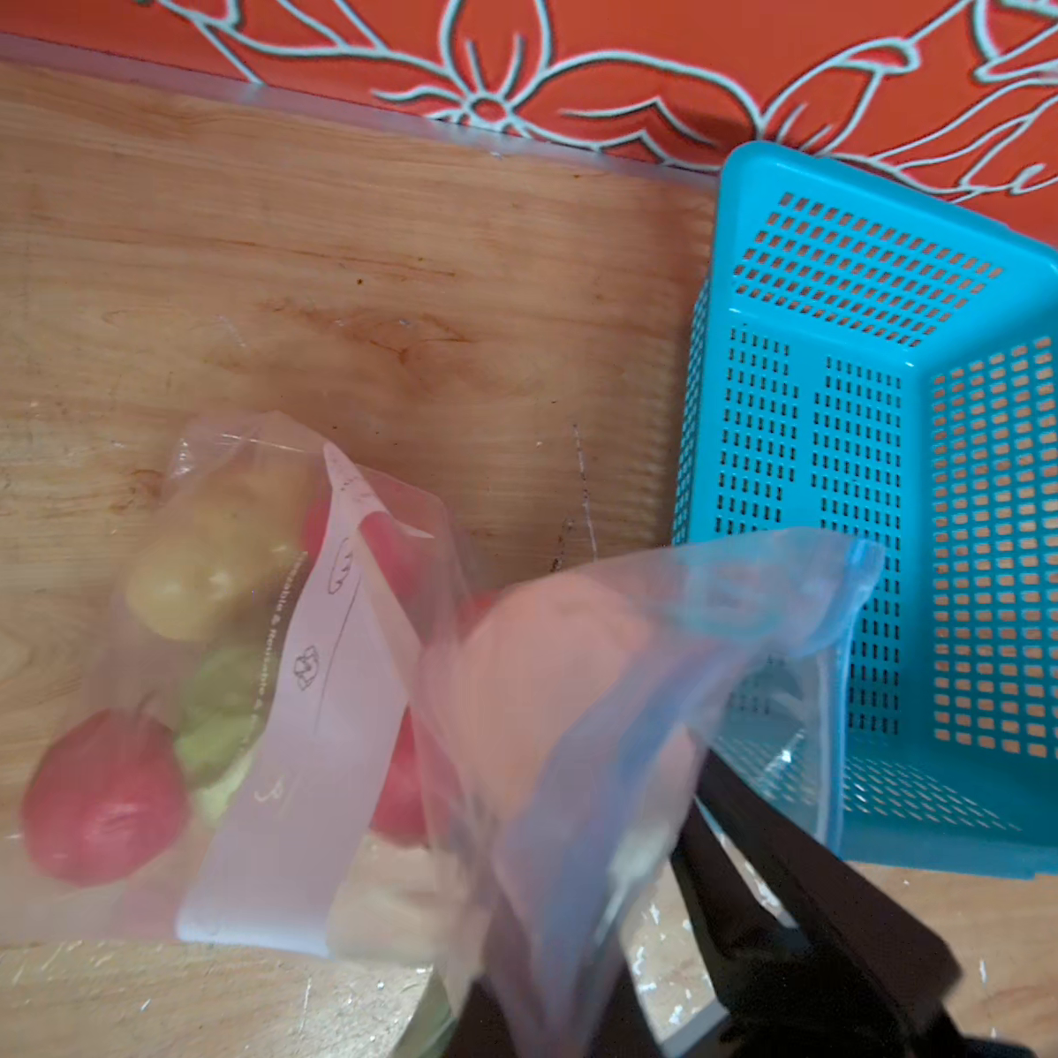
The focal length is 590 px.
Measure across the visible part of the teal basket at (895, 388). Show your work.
Actual size ≈ 35.8 cm
Edge pixels: (864, 173), (915, 866)
Size in the image = √((915 - 864)² + (866 - 173)²) = 695 px
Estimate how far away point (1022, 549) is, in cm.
38.2
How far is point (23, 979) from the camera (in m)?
0.282
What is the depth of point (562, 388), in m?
0.405
